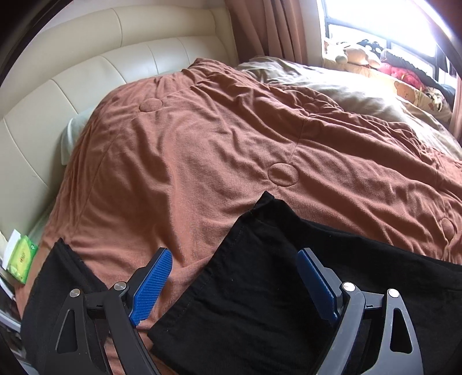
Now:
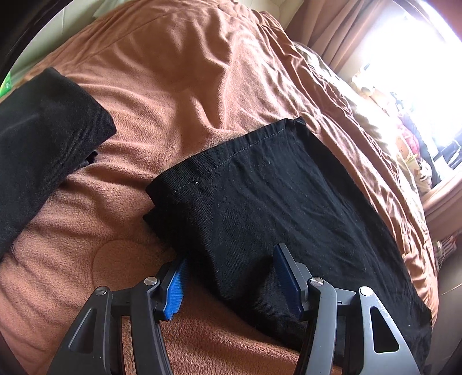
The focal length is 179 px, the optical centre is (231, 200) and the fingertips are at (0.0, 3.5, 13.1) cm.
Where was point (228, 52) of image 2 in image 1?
[165, 167]
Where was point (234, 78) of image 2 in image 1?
[185, 186]
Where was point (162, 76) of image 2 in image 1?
[132, 221]
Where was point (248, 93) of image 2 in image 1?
[205, 194]
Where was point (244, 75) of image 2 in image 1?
[193, 174]
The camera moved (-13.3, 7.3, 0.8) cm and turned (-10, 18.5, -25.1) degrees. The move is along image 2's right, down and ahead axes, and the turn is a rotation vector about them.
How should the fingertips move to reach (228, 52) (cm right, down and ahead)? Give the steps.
In image 1: (165, 167)
Lens distortion: significant, but it mostly cancels in the depth
Without the rotation = (165, 167) rotated by (10, -18.5, 25.1) degrees = (117, 77)
Parallax in x = 117 - 228 = -111 px
Pixels from centre = 117 - 231 = -114 px
Depth = (focal length × move right - pixels from centre × move ahead) / parallax = (179 × (-13.3) - (-114) × 0.8) / (-111) = (-2380.7 - (-91.2)) / (-111) = -2289.5 / (-111) = 20.6 cm
Right of the camera ≈ -0.4 cm
Down from the camera ≈ -23.0 cm
Offset = (right, down, depth) - fingertips = (-0.4, -23.0, 20.6) - (0.0, 3.5, 13.1) = (-0.4, -26.5, 7.5) cm
Is that point where the fingertips would close? no
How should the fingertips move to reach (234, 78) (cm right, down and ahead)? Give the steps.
In image 1: (185, 186)
Lens distortion: significant, but it mostly cancels in the depth
Without the rotation = (185, 186) rotated by (10, -18.5, 25.1) degrees = (134, 114)
Parallax in x = 134 - 234 = -100 px
Pixels from centre = 134 - 231 = -97 px
Depth = (focal length × move right - pixels from centre × move ahead) / parallax = (179 × (-13.3) - (-97) × 0.8) / (-100) = (-2380.7 - (-77.6)) / (-100) = -2303.1 / (-100) = 23.0 cm
Right of the camera ≈ 0.5 cm
Down from the camera ≈ -19.0 cm
Offset = (right, down, depth) - fingertips = (0.5, -19.0, 23.0) - (0.0, 3.5, 13.1) = (0.5, -22.5, 9.9) cm
Is that point where the fingertips would close? no
